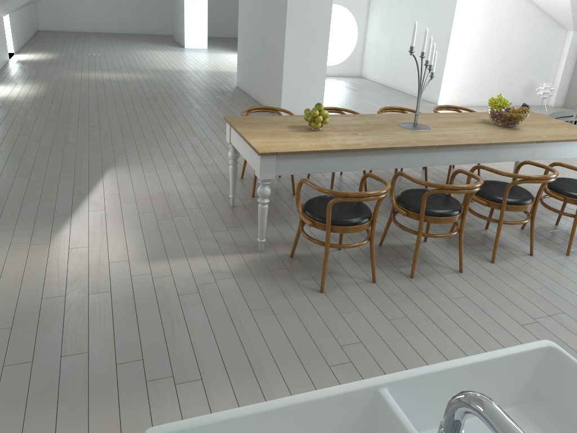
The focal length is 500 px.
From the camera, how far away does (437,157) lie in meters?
3.91

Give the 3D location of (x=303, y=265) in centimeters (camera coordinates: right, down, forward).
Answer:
(11, 46, 358)

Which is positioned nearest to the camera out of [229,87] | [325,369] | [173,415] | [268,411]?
[268,411]

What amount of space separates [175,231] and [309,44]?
14.7ft

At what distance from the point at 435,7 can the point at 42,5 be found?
13.9m

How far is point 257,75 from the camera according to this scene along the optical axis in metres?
8.62

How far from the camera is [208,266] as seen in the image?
348 cm

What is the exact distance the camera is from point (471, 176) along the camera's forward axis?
3511 mm

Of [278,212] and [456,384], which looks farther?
[278,212]

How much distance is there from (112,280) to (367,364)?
1.70m

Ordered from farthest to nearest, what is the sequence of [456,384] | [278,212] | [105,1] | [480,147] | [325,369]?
[105,1] > [278,212] > [480,147] > [325,369] > [456,384]

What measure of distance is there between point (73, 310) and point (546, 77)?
33.2 feet

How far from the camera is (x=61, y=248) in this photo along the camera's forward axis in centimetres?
358

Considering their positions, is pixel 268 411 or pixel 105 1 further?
pixel 105 1

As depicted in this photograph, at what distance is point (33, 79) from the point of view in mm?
9193

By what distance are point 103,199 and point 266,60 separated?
4.51 metres

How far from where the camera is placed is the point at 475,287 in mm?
3457

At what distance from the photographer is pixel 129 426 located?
86.0 inches

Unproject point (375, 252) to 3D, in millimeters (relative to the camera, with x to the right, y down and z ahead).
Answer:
(670, 391, 3843)

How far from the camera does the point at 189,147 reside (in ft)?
19.6

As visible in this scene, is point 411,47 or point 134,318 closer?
point 134,318

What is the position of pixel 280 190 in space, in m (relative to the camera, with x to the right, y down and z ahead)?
(-0.08, -0.10, 4.89)

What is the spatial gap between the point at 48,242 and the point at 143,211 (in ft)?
2.70
